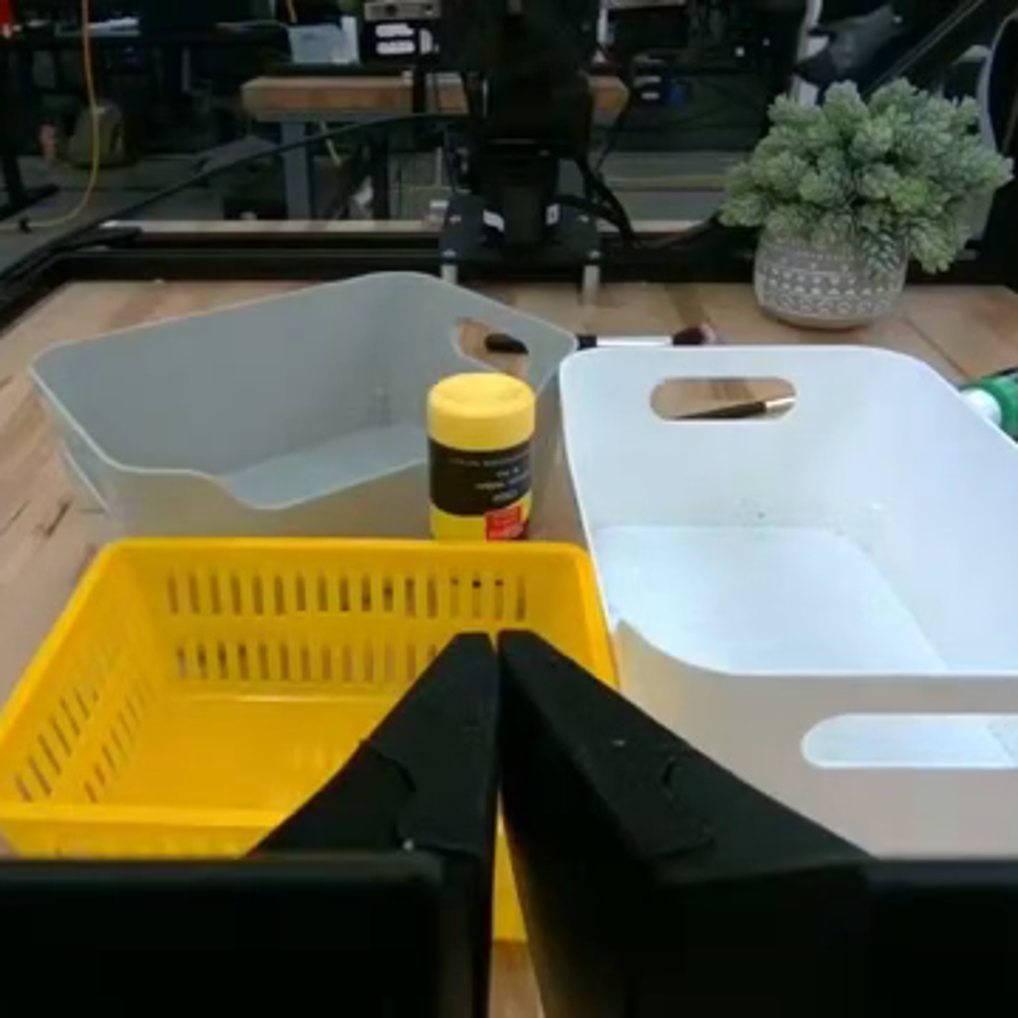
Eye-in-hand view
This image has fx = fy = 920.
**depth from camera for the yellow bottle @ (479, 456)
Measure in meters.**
roughly 0.283 m

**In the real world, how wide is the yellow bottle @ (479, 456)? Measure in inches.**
roughly 1.3 in

